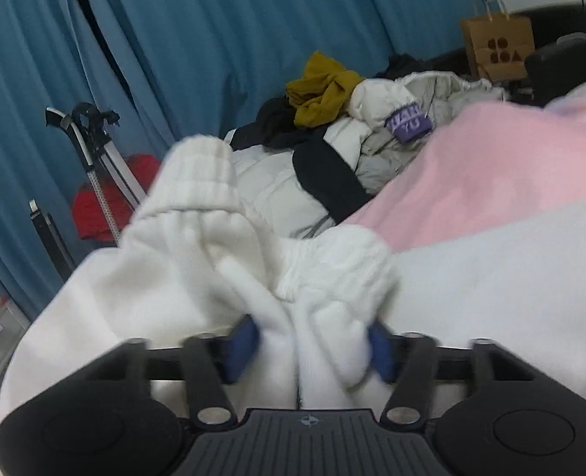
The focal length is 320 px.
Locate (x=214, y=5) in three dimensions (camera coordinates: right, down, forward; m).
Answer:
(-0.314, -0.893, 0.981)

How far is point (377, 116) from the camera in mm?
726

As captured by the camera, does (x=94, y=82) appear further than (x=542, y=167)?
Yes

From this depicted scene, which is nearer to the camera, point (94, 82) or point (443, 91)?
point (443, 91)

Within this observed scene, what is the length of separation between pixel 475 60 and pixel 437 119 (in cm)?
61.0

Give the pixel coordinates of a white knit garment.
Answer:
[203,246]

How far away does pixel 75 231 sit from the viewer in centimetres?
119.4

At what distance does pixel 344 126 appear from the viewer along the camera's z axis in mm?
781

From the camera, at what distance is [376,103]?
72.3cm

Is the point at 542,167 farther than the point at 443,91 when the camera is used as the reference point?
No

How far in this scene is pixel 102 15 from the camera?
0.918 meters

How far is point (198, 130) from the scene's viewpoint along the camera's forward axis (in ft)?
3.819

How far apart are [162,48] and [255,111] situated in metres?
0.463

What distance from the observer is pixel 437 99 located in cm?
72.2

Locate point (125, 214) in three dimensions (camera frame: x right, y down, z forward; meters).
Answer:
(-0.610, -0.087, 1.061)

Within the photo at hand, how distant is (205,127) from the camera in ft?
3.818

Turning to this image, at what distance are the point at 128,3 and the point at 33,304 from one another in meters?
1.498

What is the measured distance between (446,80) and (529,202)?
74.7 cm
